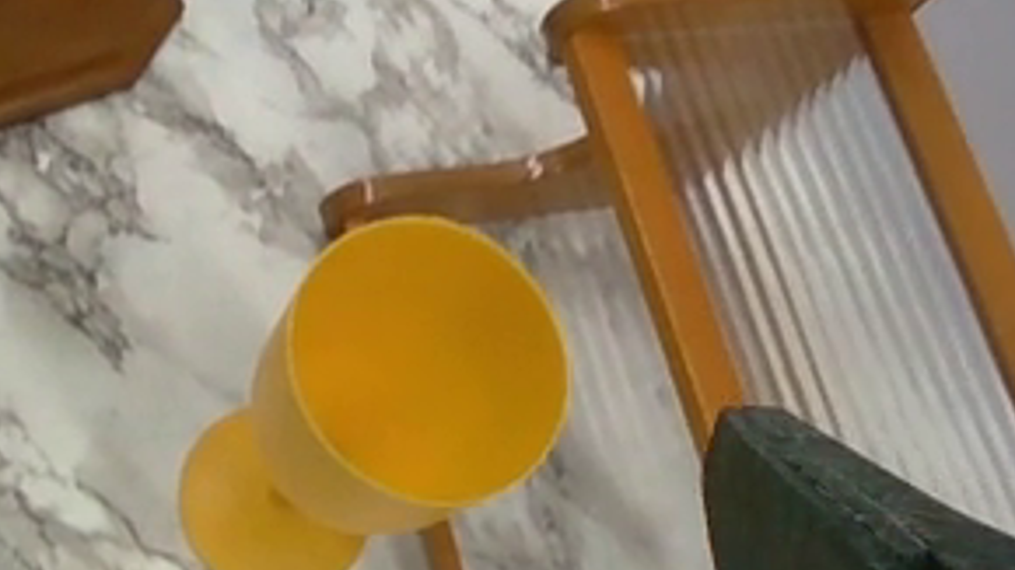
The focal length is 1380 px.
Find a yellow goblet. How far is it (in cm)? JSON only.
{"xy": [414, 379], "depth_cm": 43.3}
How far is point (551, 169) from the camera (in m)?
0.564
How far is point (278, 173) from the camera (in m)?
0.578
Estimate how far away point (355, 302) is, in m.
0.410
